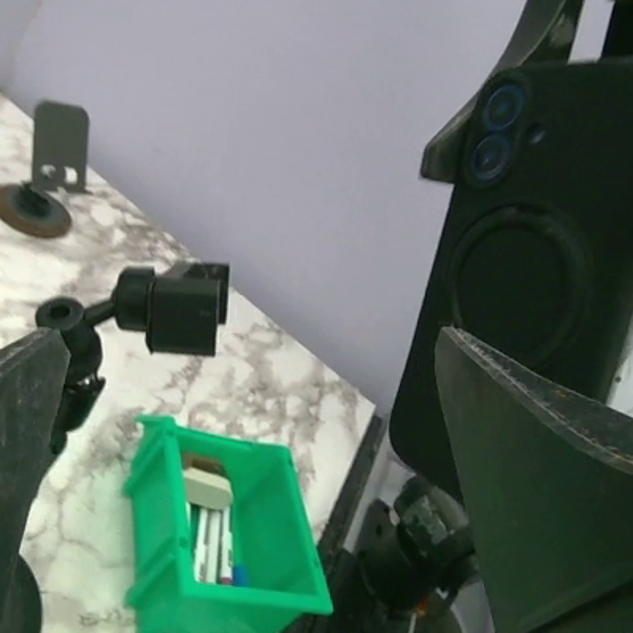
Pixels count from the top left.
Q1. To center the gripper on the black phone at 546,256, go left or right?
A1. Right

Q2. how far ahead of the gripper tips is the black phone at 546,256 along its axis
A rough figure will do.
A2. About 0.04 metres

